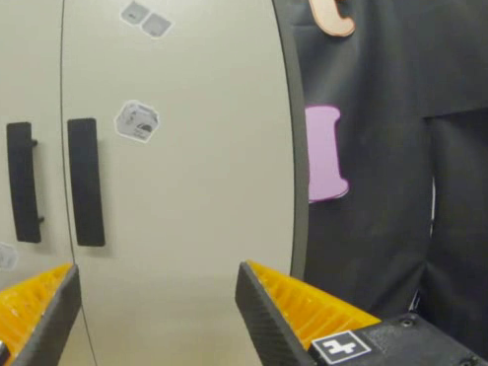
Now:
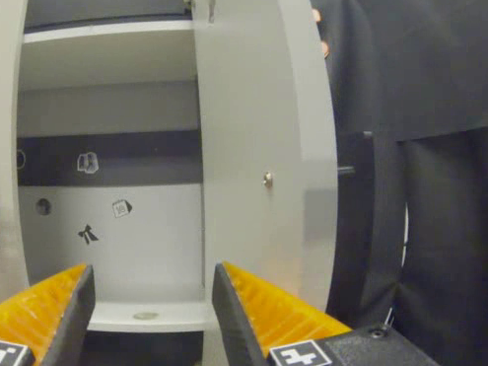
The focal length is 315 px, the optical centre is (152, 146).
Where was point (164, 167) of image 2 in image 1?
hidden
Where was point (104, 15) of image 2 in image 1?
out of view
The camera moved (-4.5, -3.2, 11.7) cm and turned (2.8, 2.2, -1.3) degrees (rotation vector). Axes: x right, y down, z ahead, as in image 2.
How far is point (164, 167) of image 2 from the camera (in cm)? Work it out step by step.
Same point in image 1: hidden, so can't triangulate
Estimated depth ≈ 67.0 cm
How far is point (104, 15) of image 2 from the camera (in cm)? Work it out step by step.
Same point in image 1: out of view, so can't triangulate
Estimated depth ≈ 62.8 cm
